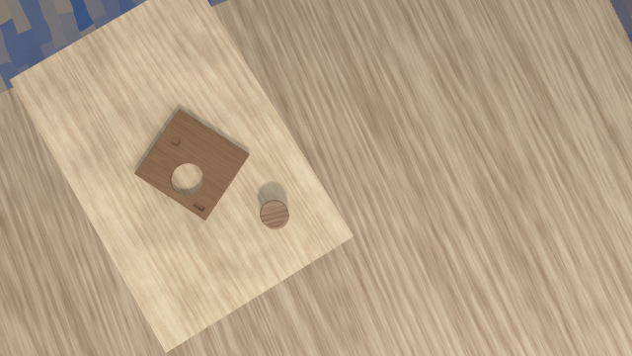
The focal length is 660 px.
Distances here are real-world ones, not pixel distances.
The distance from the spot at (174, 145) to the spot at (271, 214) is 15 centimetres.
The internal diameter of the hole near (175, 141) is 1 centimetre.
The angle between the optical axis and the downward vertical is 7°.
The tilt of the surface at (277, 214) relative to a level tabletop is 0°.
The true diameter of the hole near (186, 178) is 4 centimetres.
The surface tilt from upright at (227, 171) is 89°.
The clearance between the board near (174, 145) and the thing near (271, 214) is 5 centimetres.
